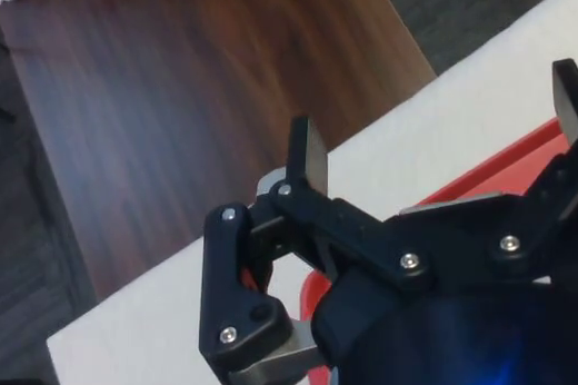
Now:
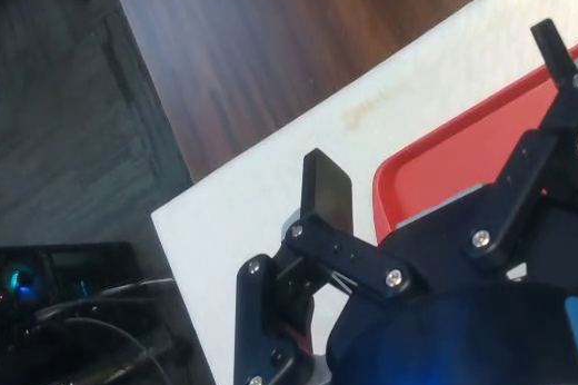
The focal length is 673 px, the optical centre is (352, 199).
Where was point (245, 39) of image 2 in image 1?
[164, 146]
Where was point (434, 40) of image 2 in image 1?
[363, 143]
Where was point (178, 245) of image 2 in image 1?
[77, 377]
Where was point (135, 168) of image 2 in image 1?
[50, 296]
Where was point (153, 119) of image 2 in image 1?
[74, 243]
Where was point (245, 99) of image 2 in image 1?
[162, 209]
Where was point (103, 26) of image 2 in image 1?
[27, 148]
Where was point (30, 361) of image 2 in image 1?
out of view
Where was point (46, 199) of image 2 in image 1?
out of view
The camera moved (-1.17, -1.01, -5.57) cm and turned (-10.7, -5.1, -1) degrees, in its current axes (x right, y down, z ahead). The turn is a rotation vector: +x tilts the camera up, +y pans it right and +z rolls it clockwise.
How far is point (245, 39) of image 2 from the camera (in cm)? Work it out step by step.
In image 1: (164, 146)
Lens distortion: small
With the camera's turn undone = (164, 146) rotated by (10.7, 5.1, 1) degrees = (224, 16)
Disparity in y = 16 − 39 = -23 px
Pixels from centre = 16 − 199 = -183 px
Depth = (focal length × move down − pixels from centre × move ahead) / disparity = (673 × (-1.01) − (-183) × (-5.57)) / (-23) = (-679.73 − 1019.31) / (-23) = -1699.04 / (-23) = 73.9 cm
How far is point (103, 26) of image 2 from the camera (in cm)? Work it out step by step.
In image 1: (27, 148)
Lens distortion: small
With the camera's turn undone = (27, 148) rotated by (10.7, 5.1, 1) degrees = (91, 17)
Disparity in x = 91 − 103 = -12 px
Pixels from centre = 91 − 352 = -261 px
Depth = (focal length × move right − pixels from centre × move ahead) / disparity = (673 × (-1.17) − (-261) × (-5.57)) / (-12) = (-787.41 − 1453.77) / (-12) = -2241.18 / (-12) = 186.8 cm
